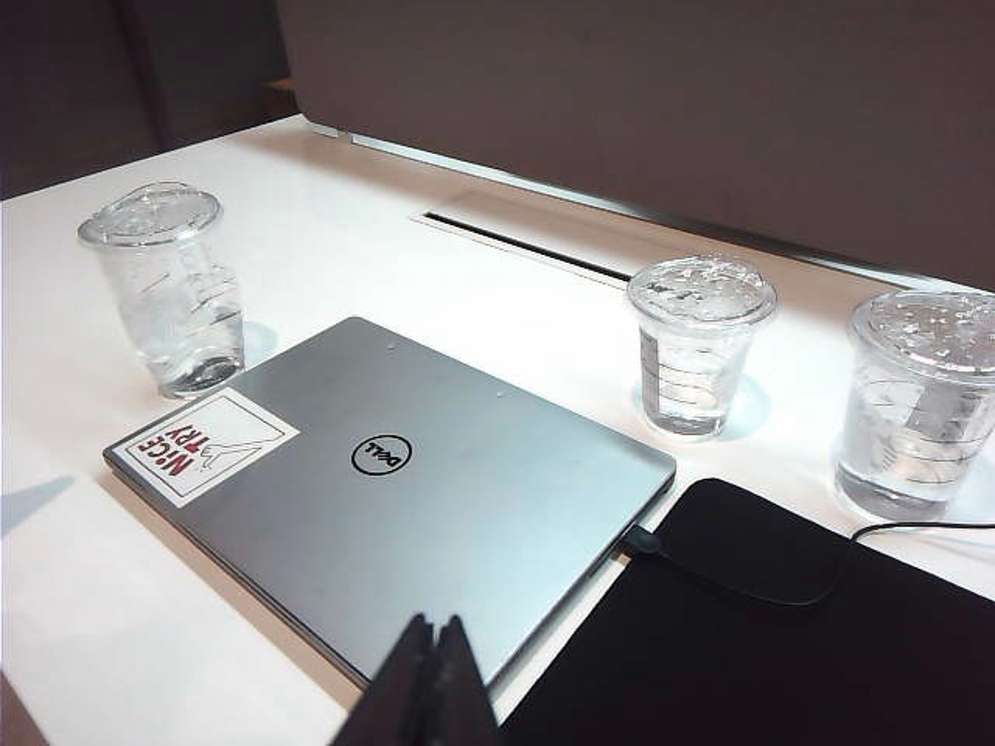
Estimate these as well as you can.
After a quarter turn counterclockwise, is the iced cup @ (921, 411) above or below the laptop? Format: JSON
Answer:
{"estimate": "above"}
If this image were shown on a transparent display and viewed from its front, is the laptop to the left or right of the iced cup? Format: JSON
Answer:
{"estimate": "left"}
